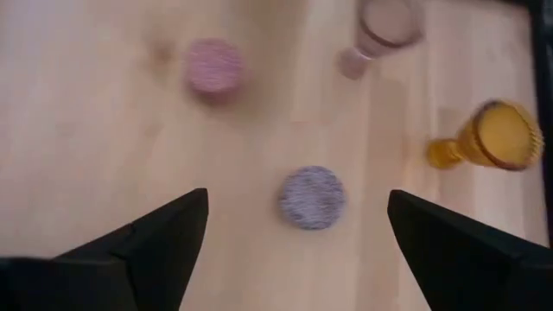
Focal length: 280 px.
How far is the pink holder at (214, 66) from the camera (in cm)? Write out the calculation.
Actual size ≈ 5.9 cm
Opposite edges: (185, 70), (244, 70)
Size in the image = 244 − 185 = 59 px
Distance from the camera = focal length × actual size / size in the image = 280 × 5.9 / 59 = 28.0 cm
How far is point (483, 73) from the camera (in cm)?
38.1
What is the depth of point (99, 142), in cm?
29.0
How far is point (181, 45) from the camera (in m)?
0.326
